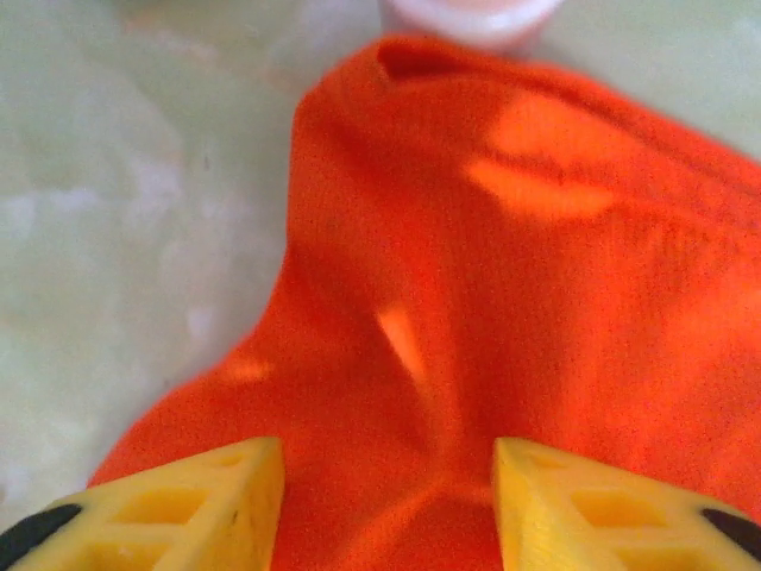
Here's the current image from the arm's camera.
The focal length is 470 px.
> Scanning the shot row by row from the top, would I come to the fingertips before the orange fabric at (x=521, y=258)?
no
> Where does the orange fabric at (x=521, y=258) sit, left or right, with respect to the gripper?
right
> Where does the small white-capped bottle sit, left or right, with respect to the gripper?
right
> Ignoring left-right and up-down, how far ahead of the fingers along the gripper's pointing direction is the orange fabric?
1.2 centimeters
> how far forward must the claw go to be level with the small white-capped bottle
3.0 centimeters
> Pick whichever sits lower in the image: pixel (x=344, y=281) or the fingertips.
the fingertips
